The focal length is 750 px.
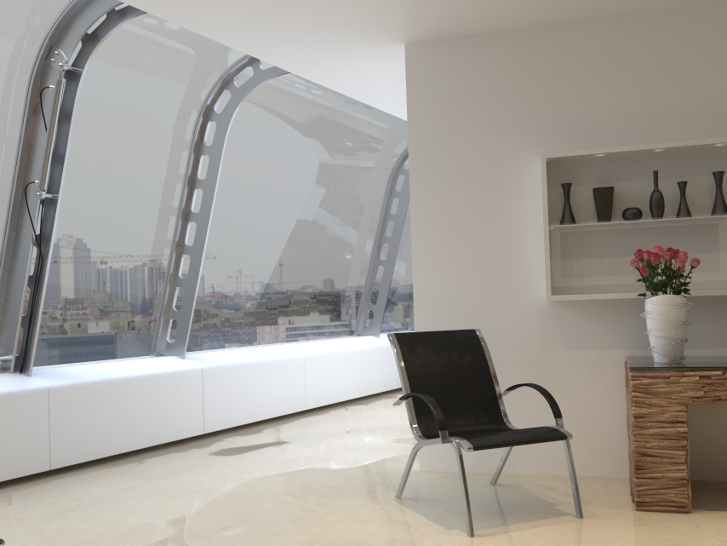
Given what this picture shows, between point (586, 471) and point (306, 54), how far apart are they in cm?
338

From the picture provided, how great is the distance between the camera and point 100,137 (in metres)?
5.78

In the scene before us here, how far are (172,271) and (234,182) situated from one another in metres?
1.07

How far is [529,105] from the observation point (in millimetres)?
4919

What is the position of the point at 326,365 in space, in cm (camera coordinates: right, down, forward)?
(-40, 102, 825)

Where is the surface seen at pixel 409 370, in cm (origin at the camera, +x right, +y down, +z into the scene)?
(27, 57, 435)

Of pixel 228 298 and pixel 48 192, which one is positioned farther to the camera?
pixel 228 298

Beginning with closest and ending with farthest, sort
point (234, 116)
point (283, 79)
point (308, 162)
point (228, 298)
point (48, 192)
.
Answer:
point (48, 192), point (234, 116), point (283, 79), point (228, 298), point (308, 162)

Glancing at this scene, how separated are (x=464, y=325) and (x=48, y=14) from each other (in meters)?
3.41

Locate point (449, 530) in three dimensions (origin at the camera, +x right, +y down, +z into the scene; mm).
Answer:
(427, 1271, 3710)

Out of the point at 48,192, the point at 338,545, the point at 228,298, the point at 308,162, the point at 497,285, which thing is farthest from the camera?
the point at 308,162

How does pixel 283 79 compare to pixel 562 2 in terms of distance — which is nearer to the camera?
pixel 562 2

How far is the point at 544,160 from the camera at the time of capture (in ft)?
15.5

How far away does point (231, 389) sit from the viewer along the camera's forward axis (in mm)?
6901

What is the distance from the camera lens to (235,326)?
25.2 feet

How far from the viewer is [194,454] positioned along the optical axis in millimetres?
5922

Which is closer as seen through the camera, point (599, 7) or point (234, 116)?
point (599, 7)

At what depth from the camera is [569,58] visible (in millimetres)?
4849

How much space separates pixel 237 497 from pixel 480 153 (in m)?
2.67

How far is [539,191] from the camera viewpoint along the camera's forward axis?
4.88 m

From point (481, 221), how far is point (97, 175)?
298 centimetres

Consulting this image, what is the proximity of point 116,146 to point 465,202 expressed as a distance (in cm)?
281

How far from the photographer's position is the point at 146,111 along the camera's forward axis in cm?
609
